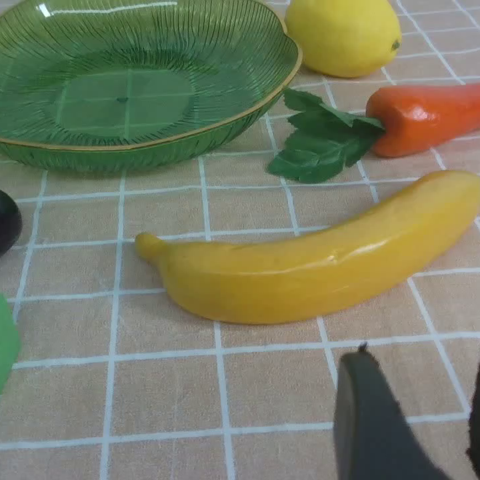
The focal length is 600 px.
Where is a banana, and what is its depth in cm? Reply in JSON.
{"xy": [295, 279], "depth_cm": 26.0}
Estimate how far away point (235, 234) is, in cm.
32.9
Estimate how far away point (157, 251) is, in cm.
29.8
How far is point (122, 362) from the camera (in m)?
0.27
